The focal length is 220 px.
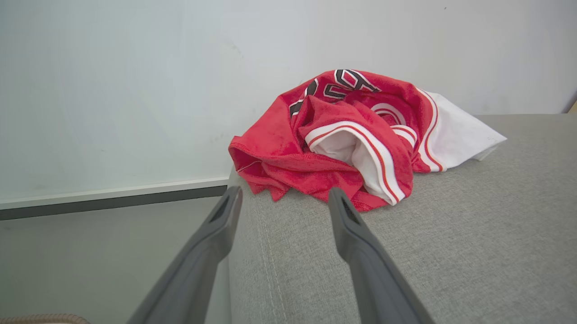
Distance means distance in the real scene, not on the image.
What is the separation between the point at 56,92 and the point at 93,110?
7.4 cm

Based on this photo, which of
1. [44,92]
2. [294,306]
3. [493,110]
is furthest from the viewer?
[493,110]

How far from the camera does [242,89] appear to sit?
53.8 centimetres

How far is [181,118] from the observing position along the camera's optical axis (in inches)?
21.47

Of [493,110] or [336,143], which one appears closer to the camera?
[336,143]

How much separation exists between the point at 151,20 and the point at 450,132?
21.50 inches

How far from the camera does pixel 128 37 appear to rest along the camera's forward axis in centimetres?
42.3

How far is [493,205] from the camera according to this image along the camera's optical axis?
0.658 feet

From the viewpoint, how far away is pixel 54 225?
57.8cm

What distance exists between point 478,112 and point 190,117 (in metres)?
0.943

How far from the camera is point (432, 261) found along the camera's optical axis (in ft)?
0.538

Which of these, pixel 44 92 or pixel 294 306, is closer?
pixel 294 306

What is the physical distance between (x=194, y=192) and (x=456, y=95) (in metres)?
0.889

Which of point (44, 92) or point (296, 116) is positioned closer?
point (296, 116)

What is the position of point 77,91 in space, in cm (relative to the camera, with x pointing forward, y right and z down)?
(45.4, -45.1, -19.0)

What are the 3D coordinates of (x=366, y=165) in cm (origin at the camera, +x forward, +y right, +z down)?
(19.7, 7.1, -1.3)

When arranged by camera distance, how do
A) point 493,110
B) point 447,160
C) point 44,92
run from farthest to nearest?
point 493,110 → point 44,92 → point 447,160

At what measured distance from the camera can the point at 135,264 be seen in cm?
51.5

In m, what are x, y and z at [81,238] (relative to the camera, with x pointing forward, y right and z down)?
(0.557, -0.538, 0.154)

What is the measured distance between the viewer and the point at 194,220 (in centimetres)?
62.9

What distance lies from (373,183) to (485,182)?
134mm

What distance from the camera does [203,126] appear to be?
57.0 cm

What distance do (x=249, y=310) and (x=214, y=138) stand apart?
495 millimetres
